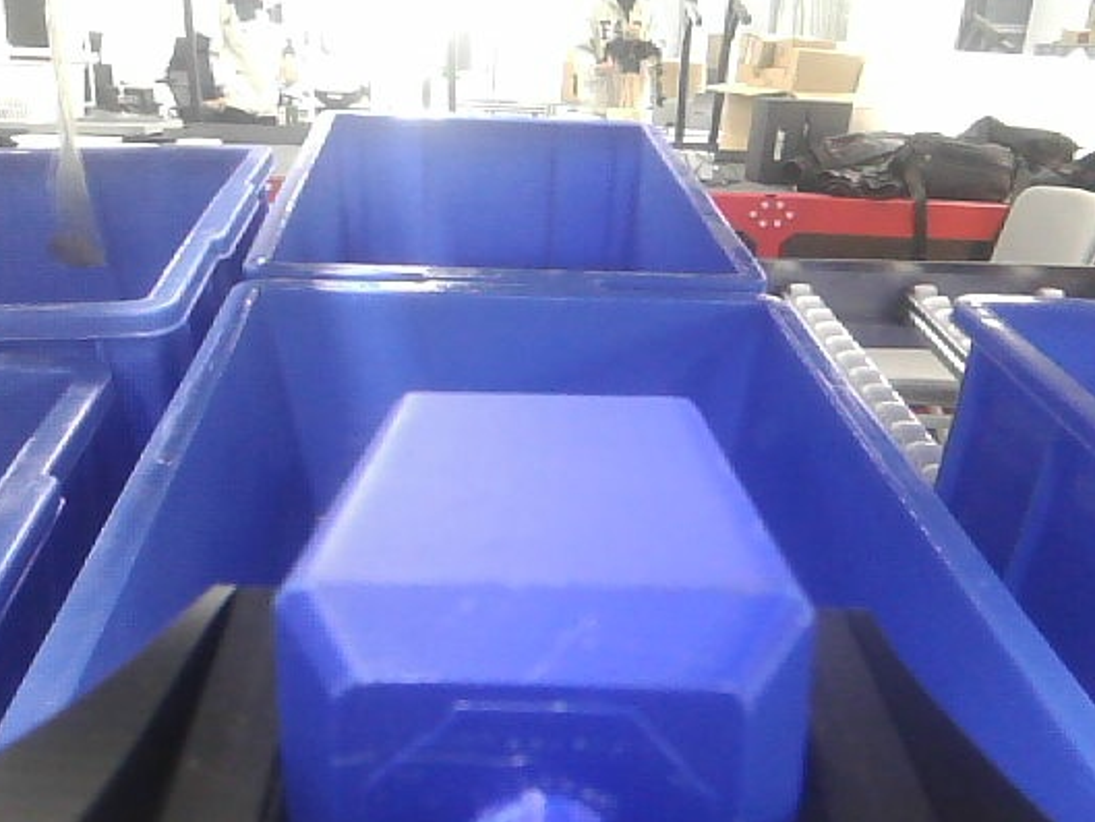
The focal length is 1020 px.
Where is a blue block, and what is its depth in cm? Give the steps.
Location: (545, 618)
Edge pixels: (282, 692), (806, 692)
Apparent span = 806 − 282 = 524 px
Real span ≈ 4.1 cm
Depth = focal length × real span / apparent span = 1020 × 4.1 / 524 = 8.0 cm
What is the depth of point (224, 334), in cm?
56.2
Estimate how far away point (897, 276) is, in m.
1.12
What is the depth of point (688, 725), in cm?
7.4
